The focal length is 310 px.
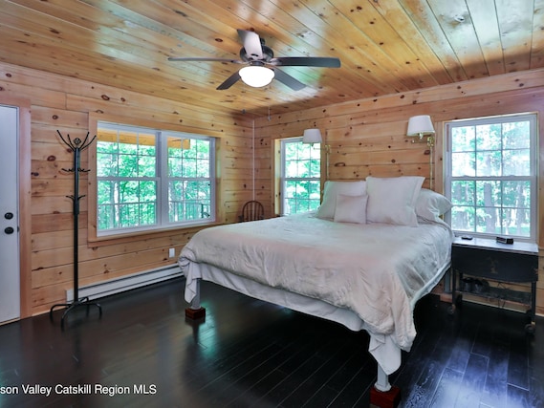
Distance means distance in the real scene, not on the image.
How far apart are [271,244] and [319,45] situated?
1580mm

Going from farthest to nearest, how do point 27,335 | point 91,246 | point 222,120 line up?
point 222,120 > point 91,246 > point 27,335

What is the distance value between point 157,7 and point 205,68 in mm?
1024

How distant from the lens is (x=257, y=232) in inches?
103

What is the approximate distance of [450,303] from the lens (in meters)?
3.20

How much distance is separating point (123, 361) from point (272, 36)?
8.37 feet

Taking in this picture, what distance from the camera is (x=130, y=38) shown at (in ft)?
7.74

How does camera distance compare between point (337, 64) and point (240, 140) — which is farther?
point (240, 140)

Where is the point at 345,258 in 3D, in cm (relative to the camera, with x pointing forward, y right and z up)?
(187, 45, -33)

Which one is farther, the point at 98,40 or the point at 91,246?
the point at 91,246

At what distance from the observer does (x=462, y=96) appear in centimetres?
323

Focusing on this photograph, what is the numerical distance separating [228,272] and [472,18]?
2.55 m

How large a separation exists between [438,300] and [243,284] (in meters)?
2.18

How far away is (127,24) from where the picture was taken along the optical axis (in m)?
2.15

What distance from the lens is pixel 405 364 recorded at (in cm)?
212

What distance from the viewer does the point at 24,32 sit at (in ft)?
7.44

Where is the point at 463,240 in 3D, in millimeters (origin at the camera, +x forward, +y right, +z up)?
(3017, 1897, -360)

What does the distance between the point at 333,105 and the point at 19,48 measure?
10.8ft

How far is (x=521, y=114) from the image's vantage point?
9.56ft

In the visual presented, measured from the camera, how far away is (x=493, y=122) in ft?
10.2

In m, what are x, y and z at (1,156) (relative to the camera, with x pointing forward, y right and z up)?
(2.84, -2.37, 0.42)

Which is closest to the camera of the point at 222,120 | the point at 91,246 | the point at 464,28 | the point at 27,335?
the point at 464,28
